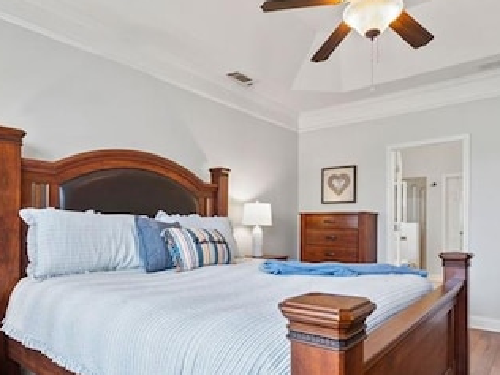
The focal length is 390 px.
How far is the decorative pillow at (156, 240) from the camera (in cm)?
267.8
